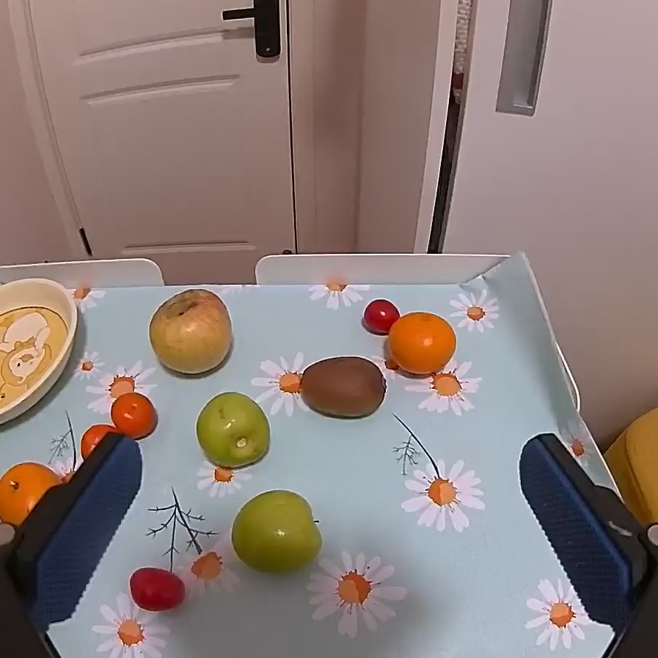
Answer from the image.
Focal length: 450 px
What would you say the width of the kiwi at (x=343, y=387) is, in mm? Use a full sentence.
The width across the kiwi at (x=343, y=387) works out to 66 mm.
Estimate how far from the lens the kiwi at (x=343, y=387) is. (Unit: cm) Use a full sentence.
From the lens, the kiwi at (x=343, y=387) is about 33.1 cm away.
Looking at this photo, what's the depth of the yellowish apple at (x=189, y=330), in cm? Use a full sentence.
The yellowish apple at (x=189, y=330) appears at a camera distance of 33.9 cm.
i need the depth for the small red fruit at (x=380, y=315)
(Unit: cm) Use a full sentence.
The range from the camera to the small red fruit at (x=380, y=315) is 40.3 cm.
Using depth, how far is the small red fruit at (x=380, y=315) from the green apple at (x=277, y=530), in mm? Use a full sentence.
The direct distance between the small red fruit at (x=380, y=315) and the green apple at (x=277, y=530) works out to 220 mm.
